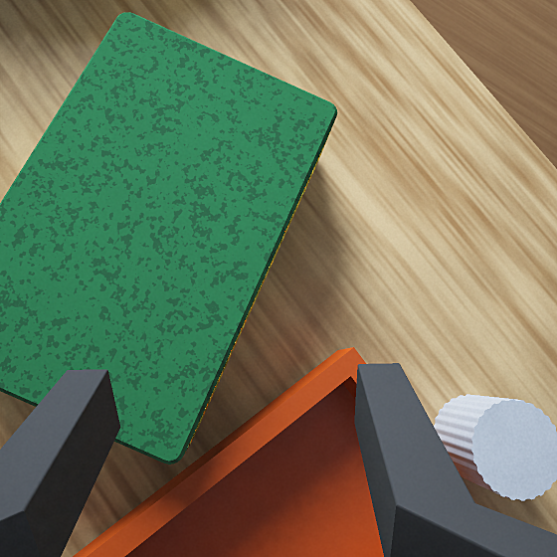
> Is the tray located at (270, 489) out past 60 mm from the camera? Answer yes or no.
Yes
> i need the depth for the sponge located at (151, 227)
12.1 cm from the camera.
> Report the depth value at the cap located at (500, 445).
Estimated at 12.6 cm.
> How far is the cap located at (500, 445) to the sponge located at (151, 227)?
Estimated: 11.5 cm.
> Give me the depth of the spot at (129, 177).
About 12.4 cm from the camera.
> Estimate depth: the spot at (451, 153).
About 17.2 cm from the camera.
